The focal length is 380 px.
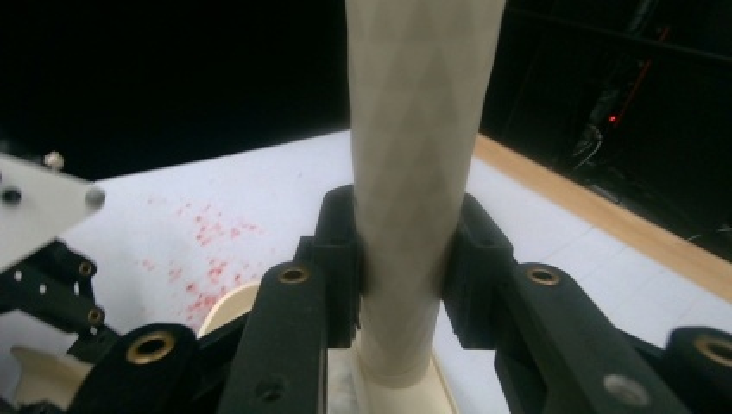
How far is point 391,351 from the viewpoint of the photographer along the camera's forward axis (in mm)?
111

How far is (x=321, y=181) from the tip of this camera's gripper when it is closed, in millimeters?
266

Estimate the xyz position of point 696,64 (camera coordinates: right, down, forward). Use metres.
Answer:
(0.703, -0.302, 0.792)

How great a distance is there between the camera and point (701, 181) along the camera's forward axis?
136.9 centimetres

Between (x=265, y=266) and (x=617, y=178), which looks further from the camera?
(x=617, y=178)

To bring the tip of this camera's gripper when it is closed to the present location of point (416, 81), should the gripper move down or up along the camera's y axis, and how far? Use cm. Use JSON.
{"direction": "up", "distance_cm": 2.6}

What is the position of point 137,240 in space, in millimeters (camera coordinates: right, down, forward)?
(-172, 26, 281)

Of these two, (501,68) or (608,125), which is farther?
(608,125)

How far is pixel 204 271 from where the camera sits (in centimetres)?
26.3

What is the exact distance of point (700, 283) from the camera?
32.5 cm

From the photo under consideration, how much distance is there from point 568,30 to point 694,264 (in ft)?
3.05

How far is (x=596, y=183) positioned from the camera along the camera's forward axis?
1748mm

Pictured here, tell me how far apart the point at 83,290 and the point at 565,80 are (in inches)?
57.32

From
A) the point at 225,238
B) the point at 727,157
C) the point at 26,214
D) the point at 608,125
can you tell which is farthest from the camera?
the point at 608,125

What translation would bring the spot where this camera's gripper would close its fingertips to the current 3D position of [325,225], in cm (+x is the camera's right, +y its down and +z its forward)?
(-1.8, -0.2, -2.7)

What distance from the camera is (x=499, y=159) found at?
1.589 feet

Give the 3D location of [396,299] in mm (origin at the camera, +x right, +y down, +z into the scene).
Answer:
(7, 22, 91)

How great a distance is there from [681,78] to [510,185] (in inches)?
59.63

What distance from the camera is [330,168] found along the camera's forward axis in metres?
0.40

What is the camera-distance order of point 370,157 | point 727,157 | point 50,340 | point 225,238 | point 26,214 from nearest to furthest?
point 370,157 < point 26,214 < point 50,340 < point 225,238 < point 727,157

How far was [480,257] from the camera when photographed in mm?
77

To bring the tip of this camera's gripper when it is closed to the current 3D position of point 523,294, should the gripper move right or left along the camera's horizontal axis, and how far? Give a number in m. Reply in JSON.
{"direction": "right", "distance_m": 0.019}

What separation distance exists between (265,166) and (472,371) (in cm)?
27.3

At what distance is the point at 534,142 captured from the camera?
140.2 centimetres

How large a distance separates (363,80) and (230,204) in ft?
0.96

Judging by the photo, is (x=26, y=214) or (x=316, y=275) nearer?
(x=316, y=275)

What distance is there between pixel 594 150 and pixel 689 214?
417 millimetres
